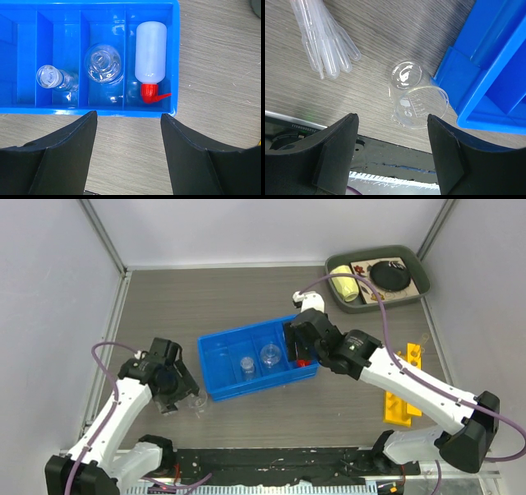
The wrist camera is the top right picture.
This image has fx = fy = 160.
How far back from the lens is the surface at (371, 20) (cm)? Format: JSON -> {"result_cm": 16.7}
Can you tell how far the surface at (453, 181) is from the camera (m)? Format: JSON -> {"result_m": 0.086}
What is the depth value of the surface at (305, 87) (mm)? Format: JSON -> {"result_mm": 200}
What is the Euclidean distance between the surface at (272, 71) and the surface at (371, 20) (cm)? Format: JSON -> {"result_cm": 12.6}
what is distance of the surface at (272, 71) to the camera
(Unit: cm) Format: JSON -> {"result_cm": 18.0}
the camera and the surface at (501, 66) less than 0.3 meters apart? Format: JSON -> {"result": true}
